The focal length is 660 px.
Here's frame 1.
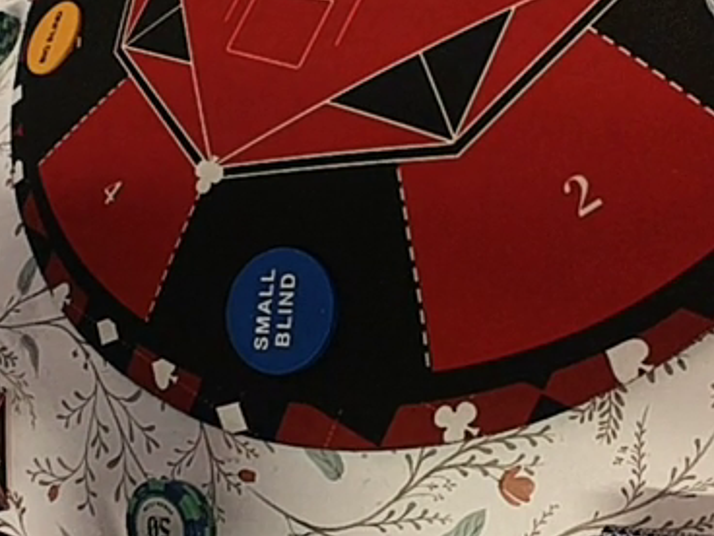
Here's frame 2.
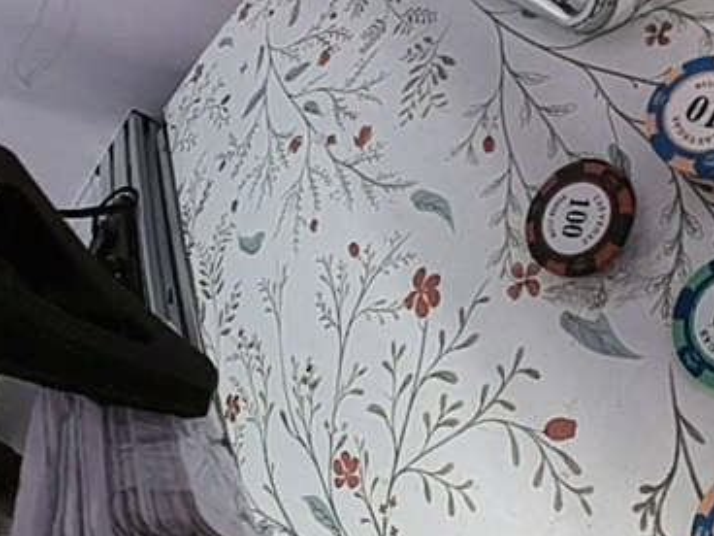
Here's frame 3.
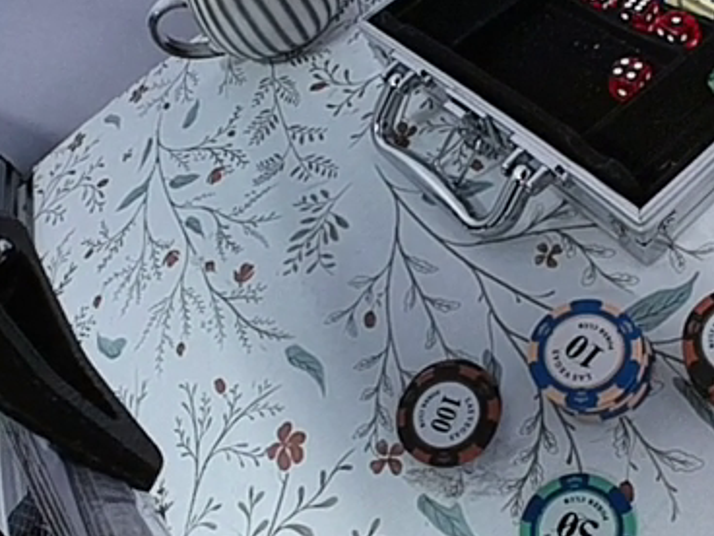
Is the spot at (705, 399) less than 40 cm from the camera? Yes
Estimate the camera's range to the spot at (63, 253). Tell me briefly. Maybe 41.5 cm.
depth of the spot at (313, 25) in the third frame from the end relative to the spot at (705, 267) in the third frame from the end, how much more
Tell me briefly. Something like 8.6 cm.
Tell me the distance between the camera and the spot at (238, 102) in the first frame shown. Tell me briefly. Approximately 28.3 cm.
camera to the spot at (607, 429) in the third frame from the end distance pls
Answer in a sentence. I'd estimate 19.4 cm.
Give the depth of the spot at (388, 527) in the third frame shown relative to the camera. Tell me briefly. Roughly 23.0 cm.
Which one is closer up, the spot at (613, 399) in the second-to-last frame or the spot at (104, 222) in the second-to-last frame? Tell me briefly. Should be the spot at (613, 399) in the second-to-last frame.
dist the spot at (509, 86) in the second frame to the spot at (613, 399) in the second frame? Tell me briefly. Around 13.5 cm, point to point.
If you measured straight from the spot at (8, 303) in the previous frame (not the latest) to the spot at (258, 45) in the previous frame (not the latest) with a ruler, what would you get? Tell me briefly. Estimated: 38.2 cm.
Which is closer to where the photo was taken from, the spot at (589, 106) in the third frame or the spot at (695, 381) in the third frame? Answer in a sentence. Pretty sure it's the spot at (695, 381) in the third frame.
